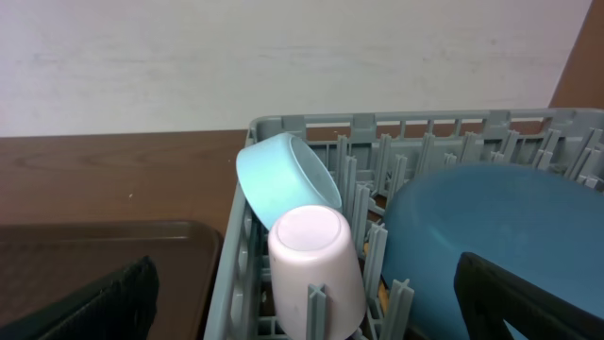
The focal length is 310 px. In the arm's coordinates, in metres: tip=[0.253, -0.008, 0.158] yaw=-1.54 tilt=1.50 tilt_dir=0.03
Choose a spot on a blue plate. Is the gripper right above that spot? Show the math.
Blue plate: pixel (508, 212)
Where the gripper would land: below the picture
Gap right in the picture ≈ 0.152 m
Gap up in the picture ≈ 0.114 m
Picture right, in the arm's axes = (cos(yaw), sin(yaw)) = (cos(-1.54), sin(-1.54)) = (0.031, -1.000)
Picture up, in the arm's axes = (-sin(yaw), cos(yaw)) = (1.000, 0.031)
Move = gap right * picture right + gap up * picture up = 0.152 * (0.031, -1.000) + 0.114 * (1.000, 0.031) = (0.119, -0.148) m
Target = tip + move = (0.253, -0.008) + (0.119, -0.148) = (0.372, -0.156) m
Distance to move = sqrt(0.119^2 + (-0.148)^2) = 0.190 m
Lined up (within 0.02 m)? 0.190 >= 0.02, so no
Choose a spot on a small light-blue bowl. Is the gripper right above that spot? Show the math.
Small light-blue bowl: pixel (286, 180)
Where the gripper would land: below the picture
Gap right in the picture ≈ -0.012 m
Gap up in the picture ≈ 0.147 m
Picture right, in the arm's axes = (cos(yaw), sin(yaw)) = (cos(-1.54), sin(-1.54)) = (0.031, -1.000)
Picture up, in the arm's axes = (-sin(yaw), cos(yaw)) = (1.000, 0.031)
Move = gap right * picture right + gap up * picture up = -0.012 * (0.031, -1.000) + 0.147 * (1.000, 0.031) = (0.147, 0.017) m
Target = tip + move = (0.253, -0.008) + (0.147, 0.017) = (0.400, 0.009) m
Distance to move = sqrt(0.147^2 + 0.017^2) = 0.148 m
Lined up (within 0.02 m)? 0.148 >= 0.02, so no
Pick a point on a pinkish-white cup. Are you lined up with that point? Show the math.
Pinkish-white cup: pixel (311, 249)
Where the gripper would land: below the picture
Gap right in the picture ≈ 0.005 m
Gap up in the picture ≈ 0.080 m
Picture right, in the arm's axes = (cos(yaw), sin(yaw)) = (cos(-1.54), sin(-1.54)) = (0.031, -1.000)
Picture up, in the arm's axes = (-sin(yaw), cos(yaw)) = (1.000, 0.031)
Move = gap right * picture right + gap up * picture up = 0.005 * (0.031, -1.000) + 0.080 * (1.000, 0.031) = (0.080, -0.003) m
Target = tip + move = (0.253, -0.008) + (0.080, -0.003) = (0.333, -0.011) m
Distance to move = sqrt(0.080^2 + (-0.003)^2) = 0.080 m
Lined up (within 0.02 m)? 0.080 >= 0.02, so no
